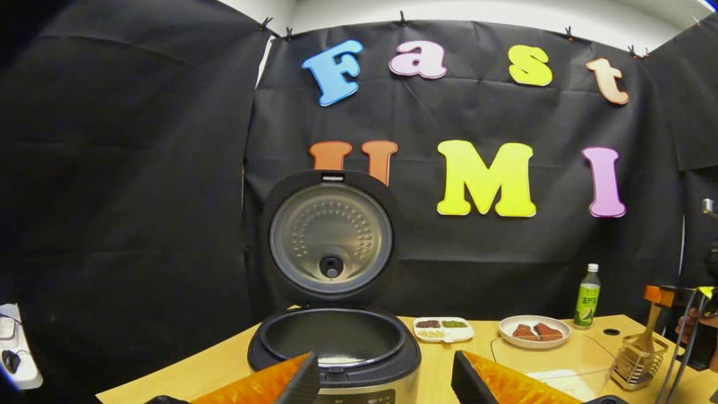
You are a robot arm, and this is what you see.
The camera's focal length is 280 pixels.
The answer for where the green-labelled bottle @ [588, 289] is vertically in the image relative to the lid @ [337, 200] is down.
Along the camera's depth axis, the lid @ [337, 200] relative to the rice cooker @ [377, 376] is farther.
toward the green-labelled bottle @ [588, 289], the camera-relative depth direction for the rice cooker @ [377, 376]: farther
Carrying the green-labelled bottle @ [588, 289] to the rice cooker @ [377, 376] means a horizontal move to the left in the frame.
the on-screen vertical direction for getting the rice cooker @ [377, 376] to the lid @ [337, 200] is up
